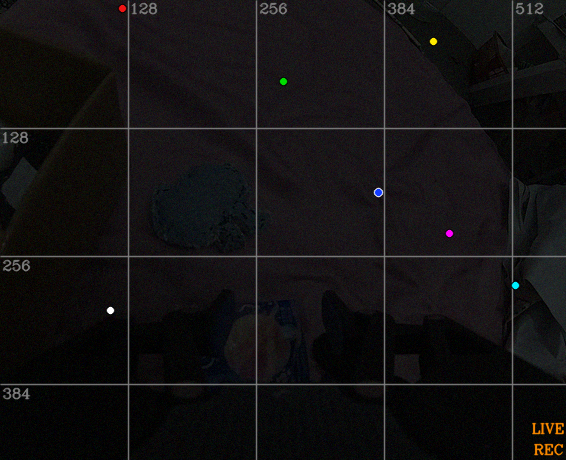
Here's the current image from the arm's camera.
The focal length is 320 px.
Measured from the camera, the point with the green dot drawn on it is 24.9 centimetres away.
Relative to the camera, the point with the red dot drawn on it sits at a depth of 19.3 centimetres.
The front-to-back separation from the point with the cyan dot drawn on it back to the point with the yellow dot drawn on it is 19.2 centimetres.
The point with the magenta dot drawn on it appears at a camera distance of 28.8 centimetres.
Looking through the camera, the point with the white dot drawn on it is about 15.2 centimetres away.
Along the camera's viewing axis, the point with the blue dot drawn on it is 25.5 centimetres out.
